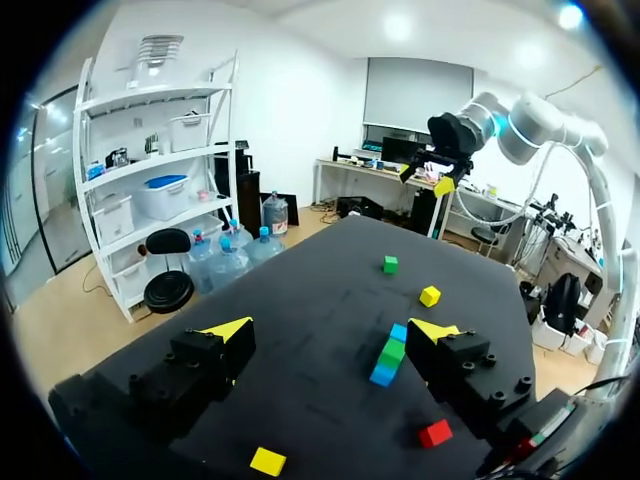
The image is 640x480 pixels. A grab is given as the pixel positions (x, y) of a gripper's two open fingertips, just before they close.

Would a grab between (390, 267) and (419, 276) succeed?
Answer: No

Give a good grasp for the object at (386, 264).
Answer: [[378, 266], [398, 269]]

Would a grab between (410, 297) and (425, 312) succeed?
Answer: No

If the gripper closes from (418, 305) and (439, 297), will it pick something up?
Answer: Yes

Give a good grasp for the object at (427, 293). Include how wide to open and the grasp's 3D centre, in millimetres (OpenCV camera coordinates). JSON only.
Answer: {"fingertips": [[420, 289], [441, 311]], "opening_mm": 76, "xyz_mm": [220, 121, 410]}

